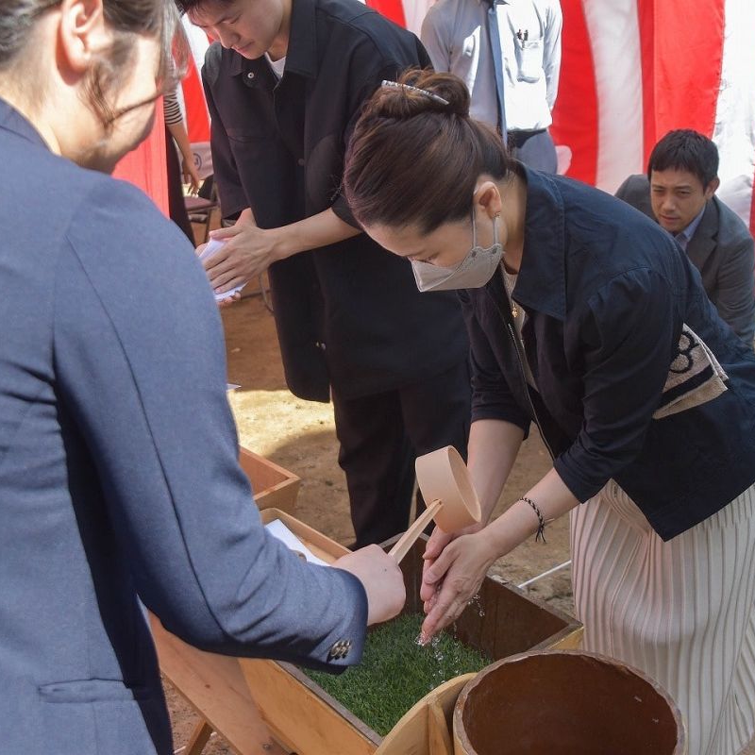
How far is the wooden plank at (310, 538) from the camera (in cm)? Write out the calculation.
Edges: (260, 510), (339, 558)
Actual size: about 21.7 cm
Size in the image = sqrt((339 - 260)^2 + (558 - 510)^2) = 92 px
Focal length: about 920 px
Distance = focal length * actual size / size in the image = 920 * 21.7 / 92 = 217.0 cm
